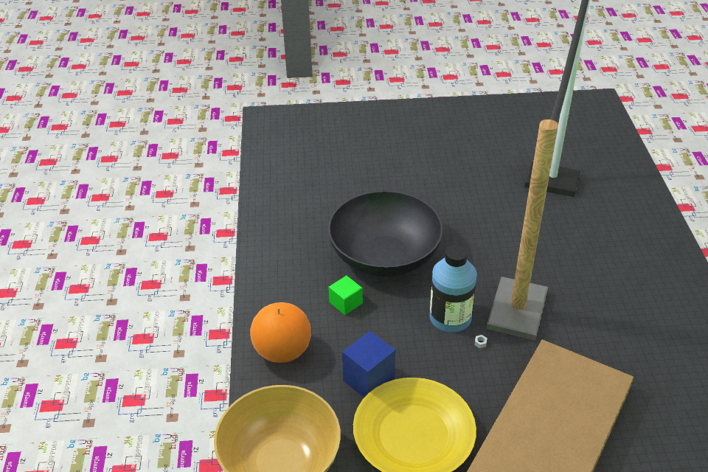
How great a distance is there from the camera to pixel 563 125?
138.7 cm

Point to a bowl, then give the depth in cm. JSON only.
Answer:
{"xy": [385, 232], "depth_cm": 137.8}

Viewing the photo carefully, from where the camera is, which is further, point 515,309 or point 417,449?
point 515,309

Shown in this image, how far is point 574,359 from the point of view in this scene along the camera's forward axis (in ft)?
3.788

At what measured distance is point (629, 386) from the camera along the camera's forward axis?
1121 mm

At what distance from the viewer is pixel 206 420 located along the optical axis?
189.6 centimetres

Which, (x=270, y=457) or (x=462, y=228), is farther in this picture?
(x=462, y=228)

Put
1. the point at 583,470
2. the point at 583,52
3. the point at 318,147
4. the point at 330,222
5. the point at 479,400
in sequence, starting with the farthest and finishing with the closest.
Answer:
the point at 583,52
the point at 318,147
the point at 330,222
the point at 479,400
the point at 583,470

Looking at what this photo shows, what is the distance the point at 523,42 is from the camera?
10.136 ft

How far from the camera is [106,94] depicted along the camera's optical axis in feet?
9.428

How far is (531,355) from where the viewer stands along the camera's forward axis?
3.919 feet

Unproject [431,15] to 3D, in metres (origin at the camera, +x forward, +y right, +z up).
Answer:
(3.248, 0.295, 0.838)

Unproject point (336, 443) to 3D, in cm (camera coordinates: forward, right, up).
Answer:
(103.1, -2.1, -25.0)

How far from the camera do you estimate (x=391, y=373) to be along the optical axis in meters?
1.153

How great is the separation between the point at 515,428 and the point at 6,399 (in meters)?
1.326

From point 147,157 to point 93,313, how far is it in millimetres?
640

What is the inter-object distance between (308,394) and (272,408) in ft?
0.178

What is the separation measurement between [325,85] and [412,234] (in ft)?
5.326
